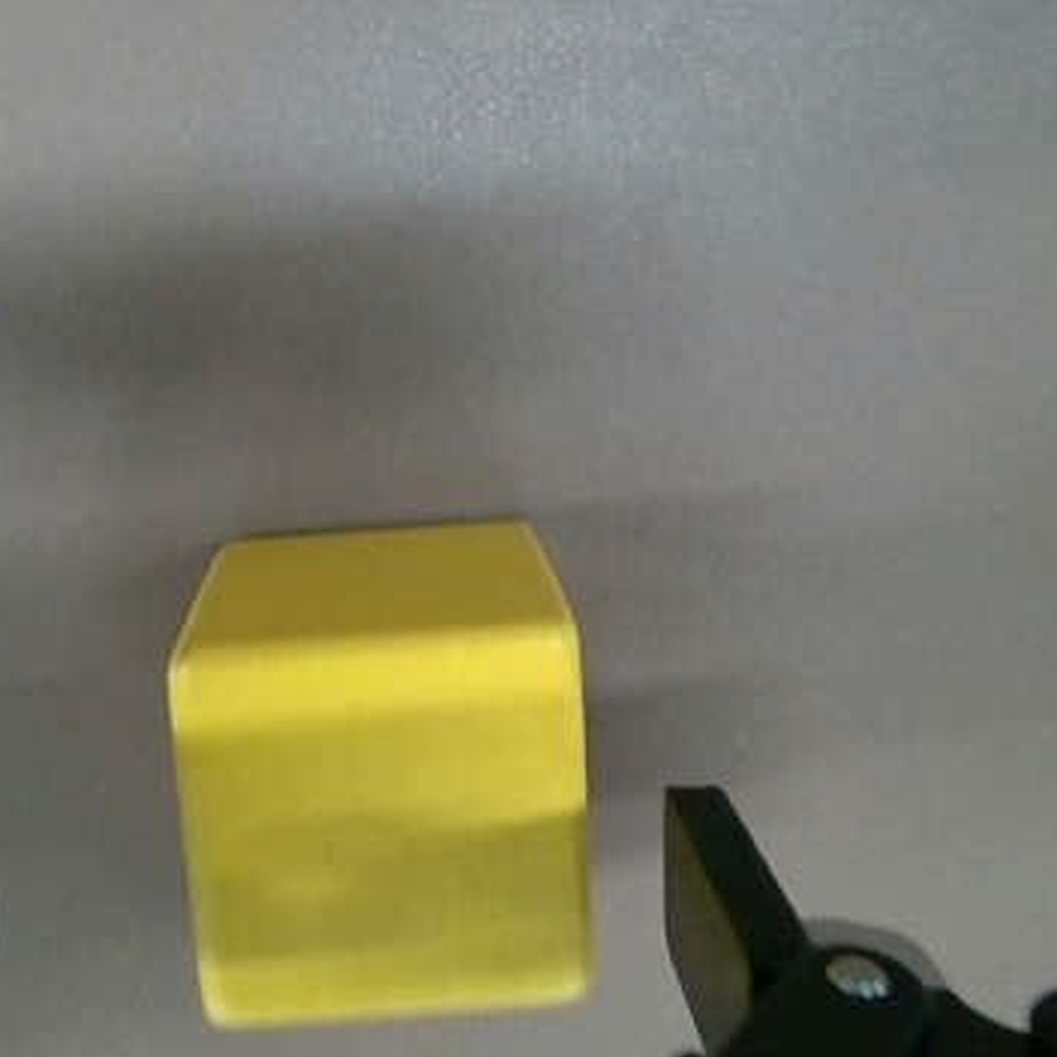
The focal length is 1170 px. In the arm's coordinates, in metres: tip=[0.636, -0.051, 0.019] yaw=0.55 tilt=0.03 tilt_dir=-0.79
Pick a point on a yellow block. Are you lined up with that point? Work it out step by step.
Yellow block: pixel (370, 683)
Spot straight below the gripper: (324, 812)
Gap right in the image ≈ 0.007 m
Gap up in the image ≈ 0.027 m
Image right, in the arm's axes = (cos(yaw), sin(yaw)) = (cos(0.55), sin(0.55)) = (0.853, 0.523)
Image up, in the arm's axes = (-sin(yaw), cos(yaw)) = (-0.523, 0.853)
Move = gap right · image right + gap up · image up = 0.007 · (0.853, 0.523) + 0.027 · (-0.523, 0.853) = (-0.008, 0.027) m
Target = tip + move = (0.636, -0.051) + (-0.008, 0.027) = (0.628, -0.024) m
Distance to move = √((-0.008)² + 0.027²) = 0.028 m
Lined up (within 0.02 m)? 0.028 ≥ 0.02, so no
